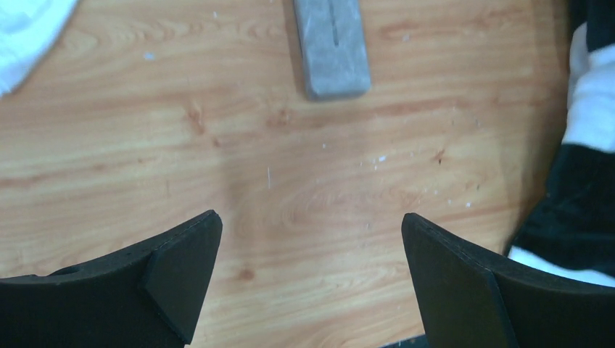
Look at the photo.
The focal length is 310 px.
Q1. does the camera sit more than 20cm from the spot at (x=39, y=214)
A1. yes

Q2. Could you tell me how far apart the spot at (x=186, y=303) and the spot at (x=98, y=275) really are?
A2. ~4.6cm

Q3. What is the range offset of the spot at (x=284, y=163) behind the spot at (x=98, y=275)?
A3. ~27.3cm

